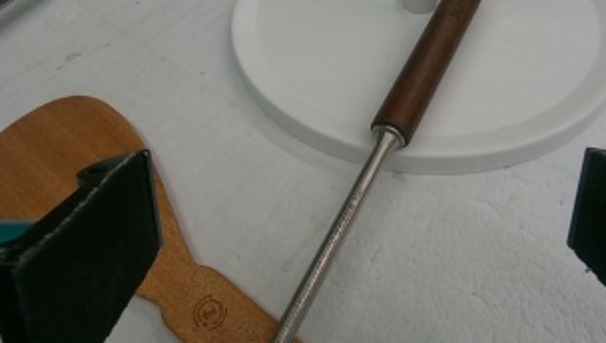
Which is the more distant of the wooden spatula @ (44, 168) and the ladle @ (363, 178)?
the wooden spatula

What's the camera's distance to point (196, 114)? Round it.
approximately 0.22 m

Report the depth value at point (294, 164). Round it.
approximately 0.19 m

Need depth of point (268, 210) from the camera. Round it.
approximately 0.18 m

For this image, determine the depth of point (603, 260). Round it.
approximately 0.08 m

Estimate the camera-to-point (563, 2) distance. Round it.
approximately 0.22 m

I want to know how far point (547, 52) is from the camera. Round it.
approximately 0.20 m

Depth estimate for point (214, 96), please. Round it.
approximately 0.22 m

